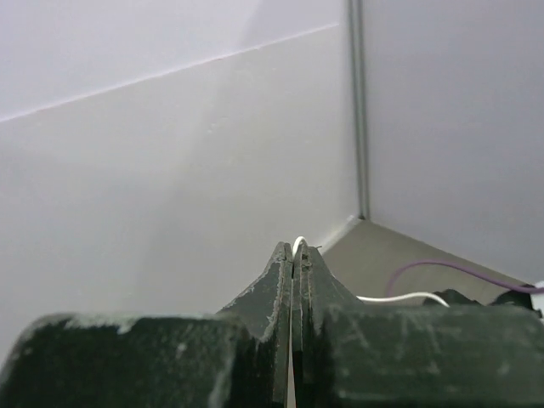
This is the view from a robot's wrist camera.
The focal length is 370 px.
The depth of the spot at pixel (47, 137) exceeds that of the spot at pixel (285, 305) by 46.7 cm.
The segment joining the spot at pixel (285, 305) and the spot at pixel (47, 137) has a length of 57.9 cm.
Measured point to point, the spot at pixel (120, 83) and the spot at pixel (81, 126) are 8.8 cm apart.
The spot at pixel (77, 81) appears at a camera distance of 55.4 cm.
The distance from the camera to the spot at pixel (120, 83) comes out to 59.2 cm.
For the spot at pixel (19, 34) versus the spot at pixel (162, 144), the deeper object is the spot at pixel (162, 144).
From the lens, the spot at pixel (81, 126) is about 57.5 cm away.
